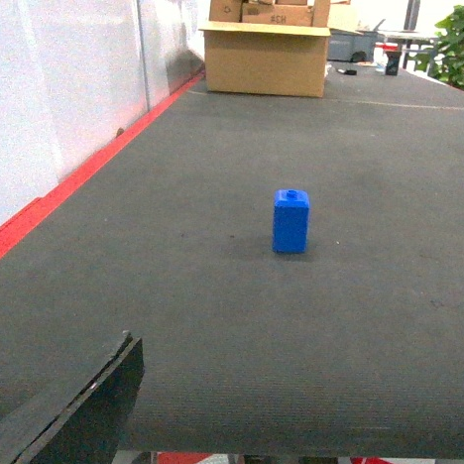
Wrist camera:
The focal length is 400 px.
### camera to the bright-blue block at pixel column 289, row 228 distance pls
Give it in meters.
0.529 meters

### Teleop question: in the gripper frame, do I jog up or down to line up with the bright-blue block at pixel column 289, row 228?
down

